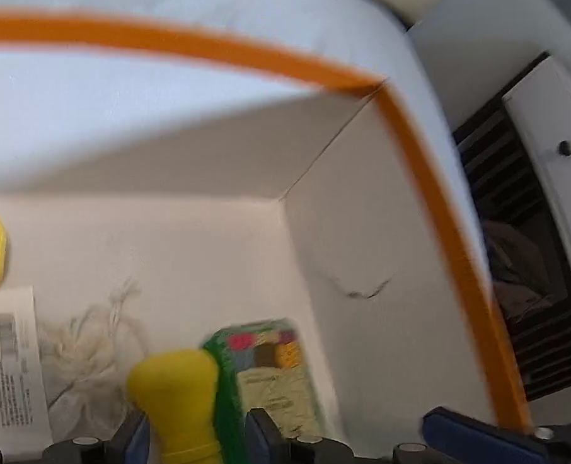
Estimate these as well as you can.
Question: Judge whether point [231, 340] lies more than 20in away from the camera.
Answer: Nope

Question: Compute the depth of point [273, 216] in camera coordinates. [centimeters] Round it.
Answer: 30

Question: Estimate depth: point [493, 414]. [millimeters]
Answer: 175

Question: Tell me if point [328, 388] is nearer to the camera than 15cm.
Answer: Nope

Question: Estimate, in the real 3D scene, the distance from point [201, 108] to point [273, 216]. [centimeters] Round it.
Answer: 11

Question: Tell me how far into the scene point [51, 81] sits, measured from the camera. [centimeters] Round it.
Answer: 16

